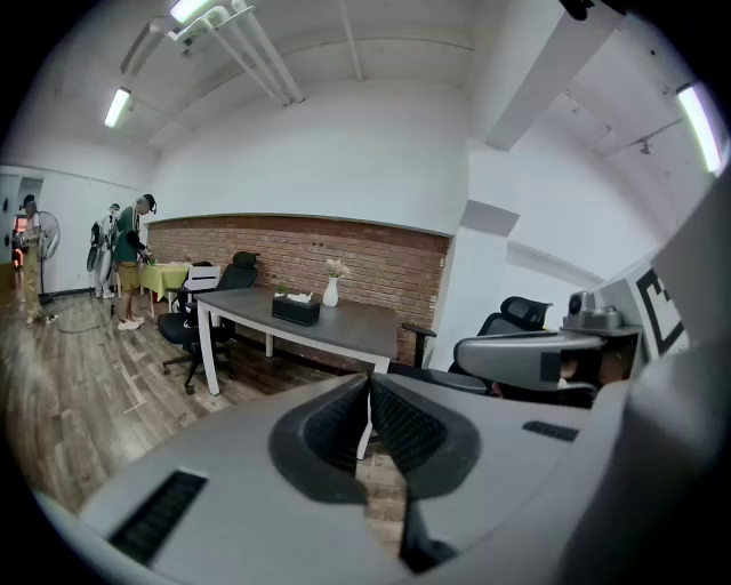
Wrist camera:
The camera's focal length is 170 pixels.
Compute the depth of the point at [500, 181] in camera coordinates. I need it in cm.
Roughly 86.7 cm
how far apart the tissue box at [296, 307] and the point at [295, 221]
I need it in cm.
Roughly 109.6 cm
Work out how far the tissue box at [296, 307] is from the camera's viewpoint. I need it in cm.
Roughly 75.2 cm
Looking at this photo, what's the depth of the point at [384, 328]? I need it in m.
Roughly 0.926 m
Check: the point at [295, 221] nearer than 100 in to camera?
Yep
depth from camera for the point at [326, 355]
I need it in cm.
Roughly 158.5 cm
